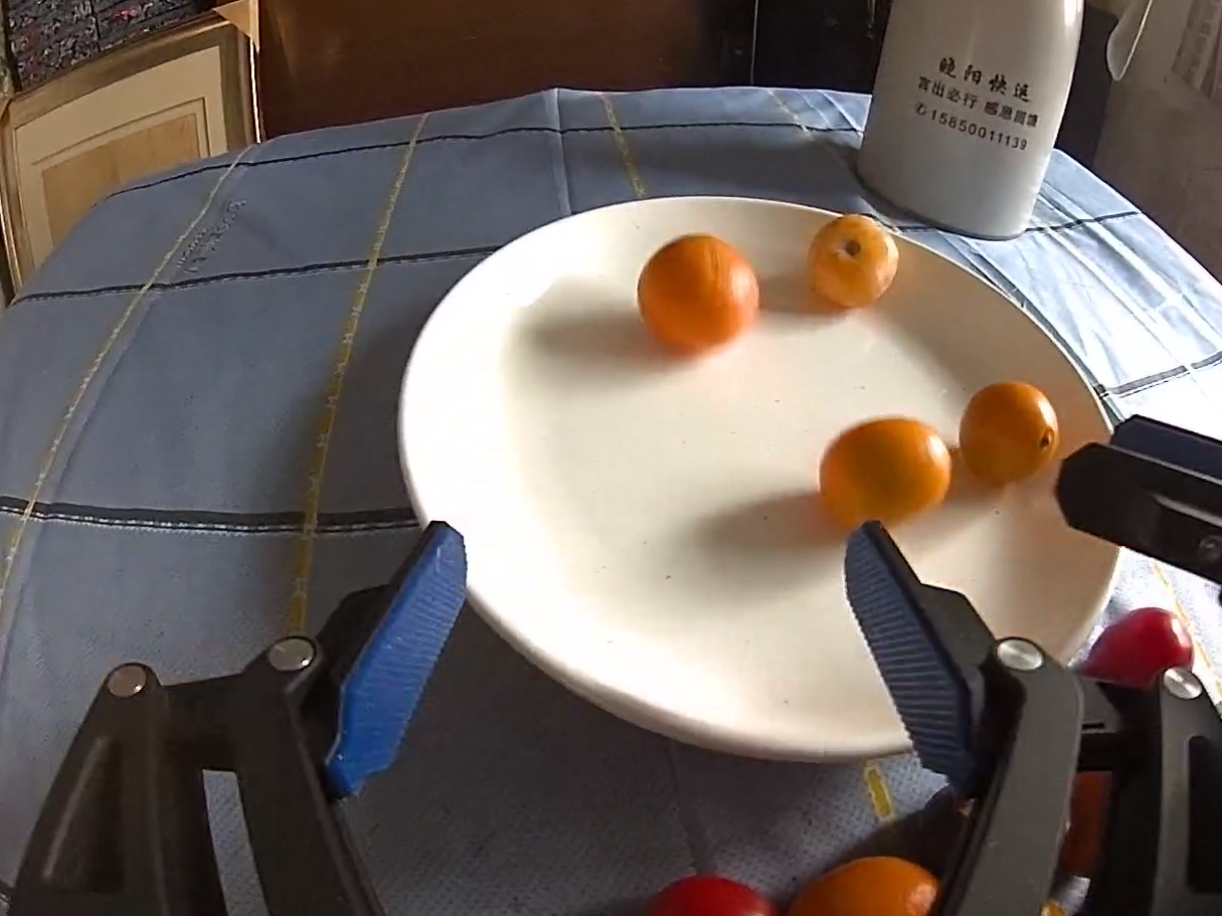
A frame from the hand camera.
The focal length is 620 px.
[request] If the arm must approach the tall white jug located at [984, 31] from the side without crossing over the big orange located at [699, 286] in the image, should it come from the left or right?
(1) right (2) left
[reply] 1
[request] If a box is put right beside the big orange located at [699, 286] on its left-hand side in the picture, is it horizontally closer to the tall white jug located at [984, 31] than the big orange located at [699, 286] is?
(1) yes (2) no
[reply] 2
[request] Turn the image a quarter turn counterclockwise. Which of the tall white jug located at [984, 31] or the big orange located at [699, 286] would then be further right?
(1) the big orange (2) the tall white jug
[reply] 1
